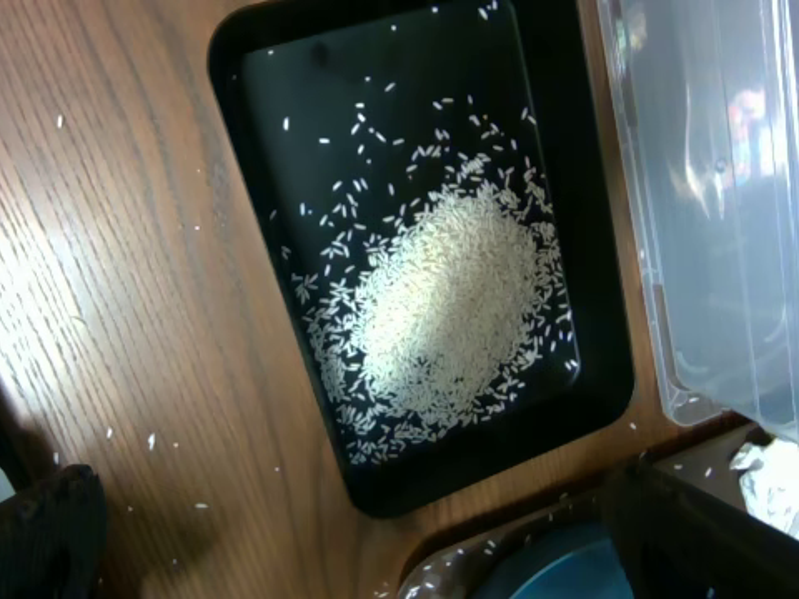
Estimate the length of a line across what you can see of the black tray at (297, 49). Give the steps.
Actual span ≈ 18.8 cm
Edges: (278, 276), (602, 169)
Span in pixels = √((602 - 278)² + (276 - 169)²) = 341 px
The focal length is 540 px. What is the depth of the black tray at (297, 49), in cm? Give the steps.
Depth = focal length · actual span / span in pixels = 540 · 18.8 / 341 = 29.8 cm
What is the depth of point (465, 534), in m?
0.370
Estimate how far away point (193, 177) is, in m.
0.283
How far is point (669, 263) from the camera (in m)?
0.342
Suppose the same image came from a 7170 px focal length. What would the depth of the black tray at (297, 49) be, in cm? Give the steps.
Depth = focal length · actual span / span in pixels = 7170 · 18.8 / 341 = 395.3 cm
